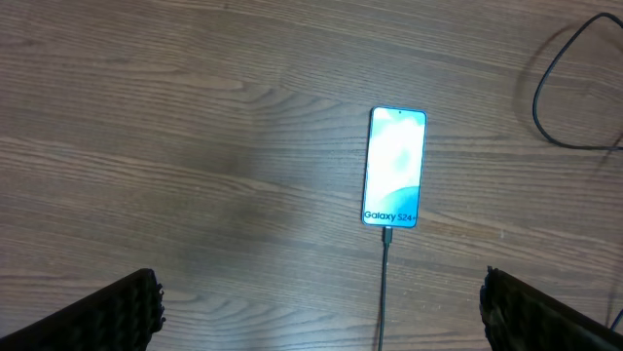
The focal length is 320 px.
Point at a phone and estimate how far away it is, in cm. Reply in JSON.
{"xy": [396, 139], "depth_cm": 42.1}
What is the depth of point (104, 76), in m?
0.396
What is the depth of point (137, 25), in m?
0.398
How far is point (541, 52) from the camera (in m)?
0.444
